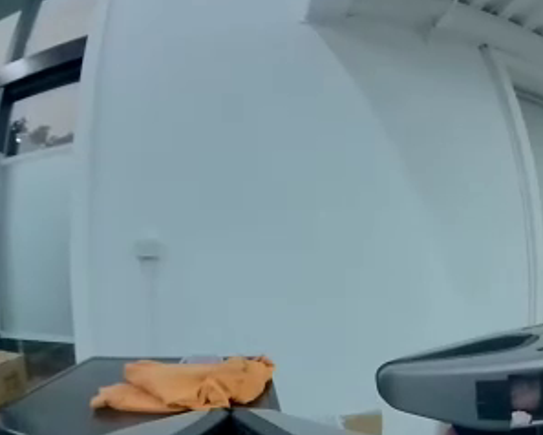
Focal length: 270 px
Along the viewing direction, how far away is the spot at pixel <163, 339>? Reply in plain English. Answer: About 102.4 cm from the camera.
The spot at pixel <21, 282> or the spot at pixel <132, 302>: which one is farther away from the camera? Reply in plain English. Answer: The spot at pixel <21, 282>, I'd say.
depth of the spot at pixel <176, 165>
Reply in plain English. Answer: It's 116.5 cm away.
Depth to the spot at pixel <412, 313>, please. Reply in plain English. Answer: Estimated at 112.8 cm.
